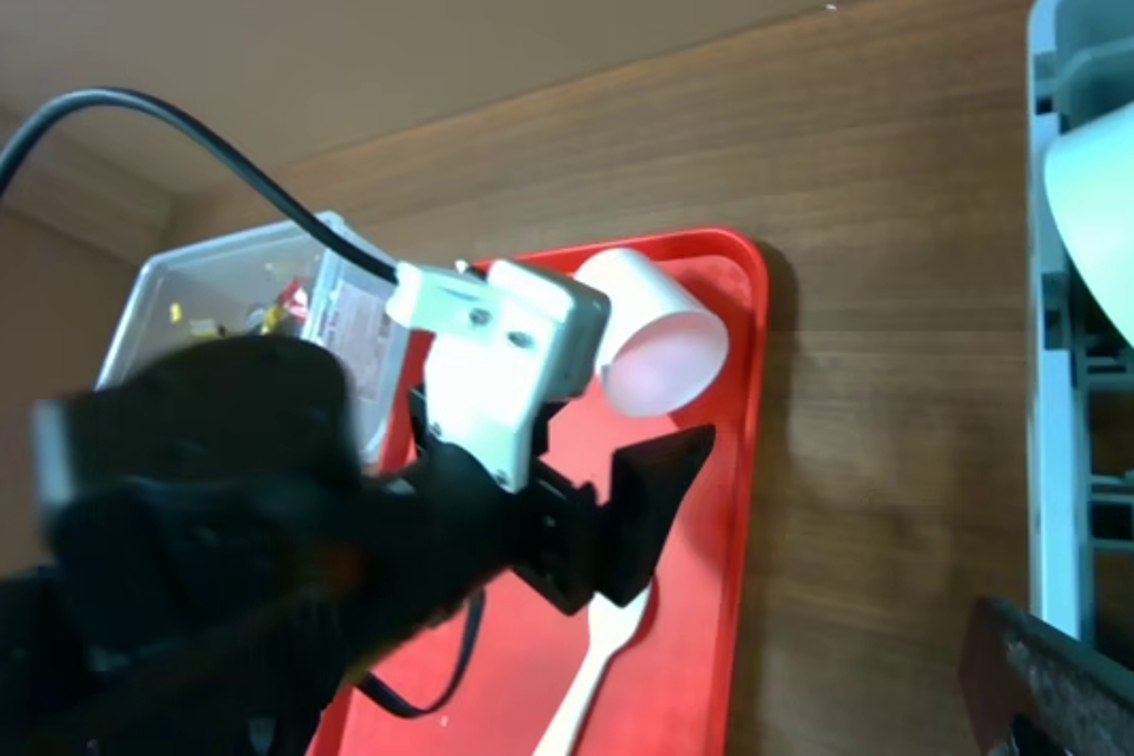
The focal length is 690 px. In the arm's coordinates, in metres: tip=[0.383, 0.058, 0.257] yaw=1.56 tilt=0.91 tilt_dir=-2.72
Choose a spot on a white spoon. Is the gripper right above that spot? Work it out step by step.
White spoon: at (604, 627)
Where the gripper would land: (923, 638)
Offset right in the image ≈ -0.168 m
Offset up in the image ≈ 0.005 m
Image right, in the arm's axes = (cos(yaw), sin(yaw)) = (cos(1.56), sin(1.56)) = (0.011, 1.000)
Image up, in the arm's axes = (-sin(yaw), cos(yaw)) = (-1.000, 0.011)
Move = offset right × image right + offset up × image up = -0.168 × (0.011, 1.000) + 0.005 × (-1.000, 0.011) = (-0.007, -0.168) m
New position = tip + move = (0.383, 0.058) + (-0.007, -0.168) = (0.376, -0.110) m
Distance to move = √((-0.007)² + (-0.168)²) = 0.168 m
Lined up (within 0.02 m)? 0.168 ≥ 0.02, so no
